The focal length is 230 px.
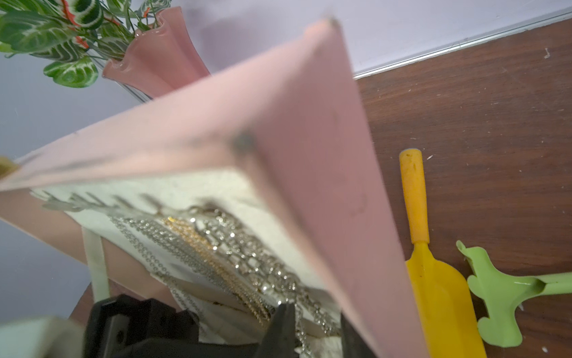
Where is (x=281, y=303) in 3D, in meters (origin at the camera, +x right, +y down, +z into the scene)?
(-0.001, 0.046, 0.090)

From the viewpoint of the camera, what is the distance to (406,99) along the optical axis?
0.351 metres

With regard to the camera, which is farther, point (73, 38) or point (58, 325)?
point (73, 38)

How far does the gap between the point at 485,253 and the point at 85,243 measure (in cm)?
31.3

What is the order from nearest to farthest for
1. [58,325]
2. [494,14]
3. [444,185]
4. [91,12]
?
[58,325] < [444,185] < [91,12] < [494,14]

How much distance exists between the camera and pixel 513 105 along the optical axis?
0.255 metres

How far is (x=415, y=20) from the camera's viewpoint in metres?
0.351

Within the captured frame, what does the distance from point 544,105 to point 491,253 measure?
18.7 centimetres

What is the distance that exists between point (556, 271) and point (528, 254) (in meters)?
0.020

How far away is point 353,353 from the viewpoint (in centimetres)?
6.6

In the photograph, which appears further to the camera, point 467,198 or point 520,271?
point 467,198

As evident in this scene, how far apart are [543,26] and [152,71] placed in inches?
22.68

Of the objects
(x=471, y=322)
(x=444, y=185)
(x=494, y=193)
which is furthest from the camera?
(x=444, y=185)

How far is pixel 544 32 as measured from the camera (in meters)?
0.288

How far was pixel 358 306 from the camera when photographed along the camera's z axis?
6.3 centimetres

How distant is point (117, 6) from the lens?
29.9 centimetres

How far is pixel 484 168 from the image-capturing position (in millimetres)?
235

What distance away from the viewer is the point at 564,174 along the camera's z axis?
0.195 meters

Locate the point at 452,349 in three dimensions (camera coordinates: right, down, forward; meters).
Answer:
(0.130, 0.125, 0.165)

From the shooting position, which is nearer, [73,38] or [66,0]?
[66,0]

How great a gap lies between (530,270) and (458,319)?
7.6 centimetres

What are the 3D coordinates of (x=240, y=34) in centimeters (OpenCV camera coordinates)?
(-8.9, -27.0, 46.8)

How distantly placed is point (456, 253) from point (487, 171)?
0.098 metres
